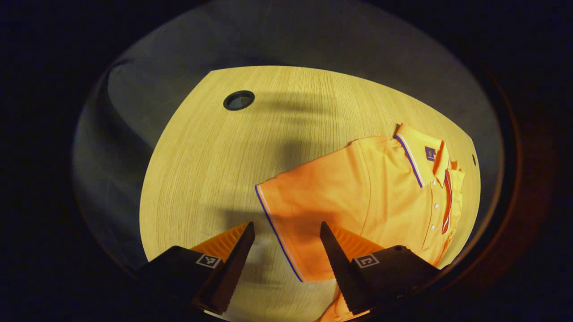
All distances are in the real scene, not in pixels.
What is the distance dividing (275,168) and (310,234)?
106 millimetres

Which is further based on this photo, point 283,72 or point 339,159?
point 283,72

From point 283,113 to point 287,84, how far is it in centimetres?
9.1

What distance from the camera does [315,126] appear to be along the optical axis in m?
0.21

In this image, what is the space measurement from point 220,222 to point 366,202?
19.3 centimetres

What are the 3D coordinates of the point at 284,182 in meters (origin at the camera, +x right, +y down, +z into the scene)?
(-0.002, 0.026, 0.179)

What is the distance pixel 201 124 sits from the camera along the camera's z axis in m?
0.21

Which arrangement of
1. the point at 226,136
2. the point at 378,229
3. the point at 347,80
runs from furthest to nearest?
1. the point at 347,80
2. the point at 226,136
3. the point at 378,229

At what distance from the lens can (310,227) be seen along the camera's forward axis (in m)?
0.16

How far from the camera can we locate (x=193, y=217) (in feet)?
0.52

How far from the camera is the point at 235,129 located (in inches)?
8.19

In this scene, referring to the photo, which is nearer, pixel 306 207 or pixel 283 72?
pixel 306 207

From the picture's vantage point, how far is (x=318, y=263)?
136 millimetres

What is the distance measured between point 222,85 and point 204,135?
0.521ft

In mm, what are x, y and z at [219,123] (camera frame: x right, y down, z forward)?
(-111, -78, 213)

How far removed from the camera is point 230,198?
0.562ft

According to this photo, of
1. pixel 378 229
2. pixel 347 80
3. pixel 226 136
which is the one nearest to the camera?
pixel 378 229

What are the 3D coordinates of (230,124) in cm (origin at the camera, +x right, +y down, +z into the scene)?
(-8.9, -7.3, 21.1)

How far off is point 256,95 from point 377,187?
0.27 meters

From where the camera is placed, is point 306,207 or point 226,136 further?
point 226,136

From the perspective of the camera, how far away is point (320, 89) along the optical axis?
23.7 cm

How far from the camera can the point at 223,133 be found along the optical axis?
20.5 centimetres

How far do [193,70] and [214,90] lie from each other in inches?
4.39
